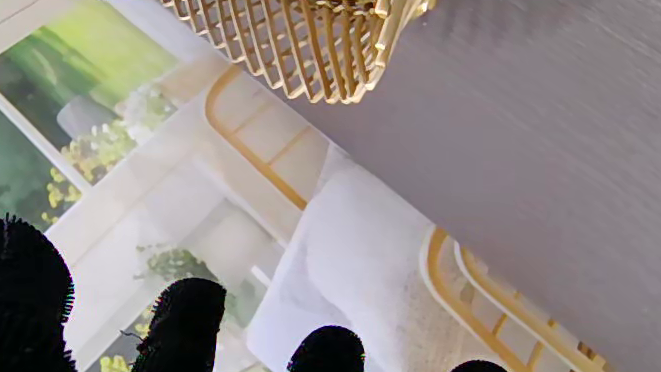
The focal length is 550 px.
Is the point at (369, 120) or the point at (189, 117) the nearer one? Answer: The point at (369, 120).
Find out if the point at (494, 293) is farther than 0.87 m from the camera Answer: No.
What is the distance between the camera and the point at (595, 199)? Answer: 0.321 m.
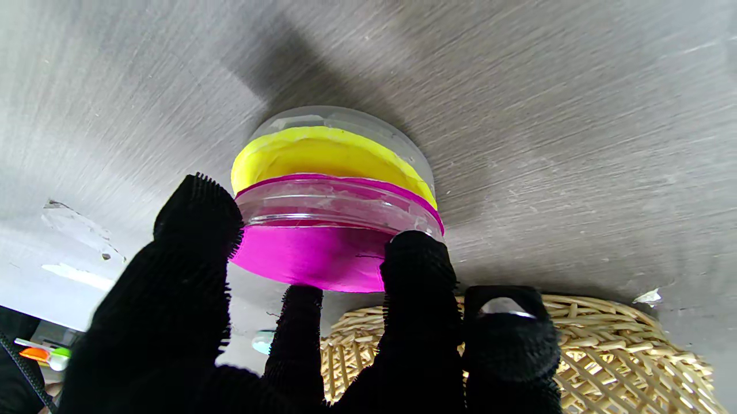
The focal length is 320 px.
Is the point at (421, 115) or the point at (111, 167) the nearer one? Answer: The point at (421, 115).
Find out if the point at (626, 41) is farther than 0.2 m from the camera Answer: No.
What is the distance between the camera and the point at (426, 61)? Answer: 0.098 m.
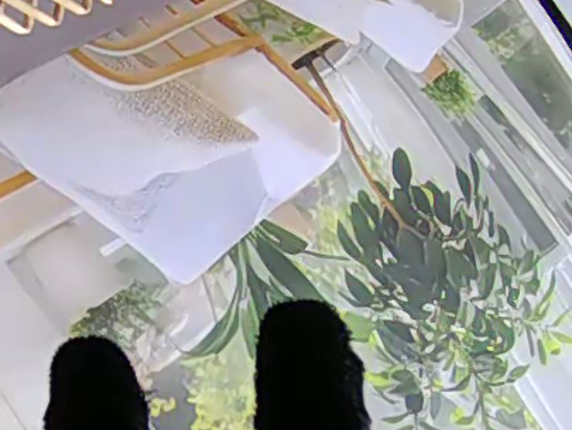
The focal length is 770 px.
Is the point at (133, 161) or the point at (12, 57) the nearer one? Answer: The point at (12, 57).
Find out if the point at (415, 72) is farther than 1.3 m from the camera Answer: No.
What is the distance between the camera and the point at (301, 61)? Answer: 0.819 m.
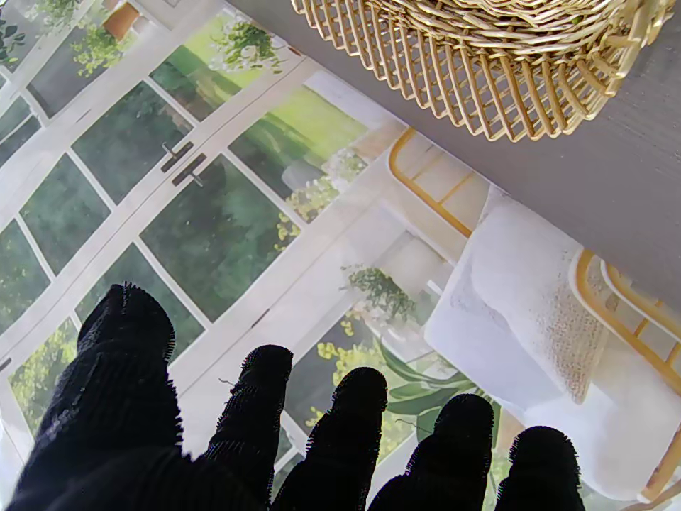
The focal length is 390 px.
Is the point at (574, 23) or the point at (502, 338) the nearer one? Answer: The point at (574, 23).
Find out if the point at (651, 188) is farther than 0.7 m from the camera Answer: No.
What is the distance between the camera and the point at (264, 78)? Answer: 0.671 m.
